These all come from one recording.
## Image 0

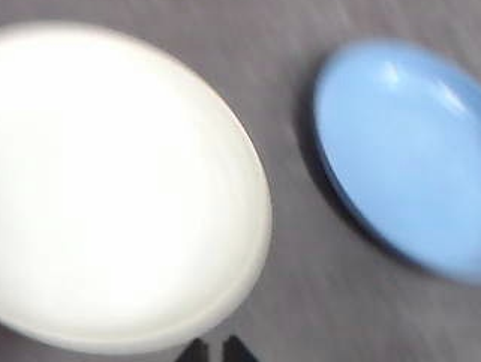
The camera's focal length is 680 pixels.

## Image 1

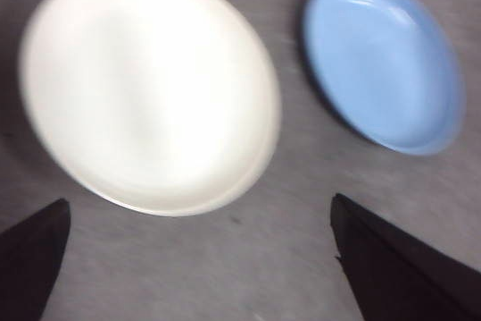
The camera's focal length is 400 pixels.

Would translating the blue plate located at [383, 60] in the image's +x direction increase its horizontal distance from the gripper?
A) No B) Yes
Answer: B) Yes
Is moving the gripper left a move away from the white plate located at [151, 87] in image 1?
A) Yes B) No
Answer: B) No
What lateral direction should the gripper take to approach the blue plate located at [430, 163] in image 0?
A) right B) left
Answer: A) right
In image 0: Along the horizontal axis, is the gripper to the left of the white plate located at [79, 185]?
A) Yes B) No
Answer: B) No
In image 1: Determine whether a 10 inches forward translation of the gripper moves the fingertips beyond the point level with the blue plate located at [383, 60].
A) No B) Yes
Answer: A) No
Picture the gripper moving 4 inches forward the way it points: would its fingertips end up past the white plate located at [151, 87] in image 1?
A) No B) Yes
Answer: A) No
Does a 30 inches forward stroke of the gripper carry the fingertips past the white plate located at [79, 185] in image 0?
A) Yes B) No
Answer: A) Yes
